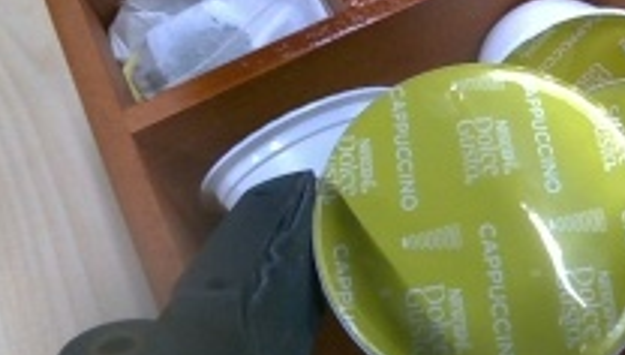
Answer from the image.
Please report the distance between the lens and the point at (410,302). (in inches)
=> 3.3 inches
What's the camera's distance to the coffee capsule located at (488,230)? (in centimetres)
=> 8.2 centimetres
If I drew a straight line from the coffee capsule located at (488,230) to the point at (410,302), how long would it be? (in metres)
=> 0.014 metres
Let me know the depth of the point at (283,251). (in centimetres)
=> 8.2 centimetres
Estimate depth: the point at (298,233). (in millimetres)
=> 88 millimetres
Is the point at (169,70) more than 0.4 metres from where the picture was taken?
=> no
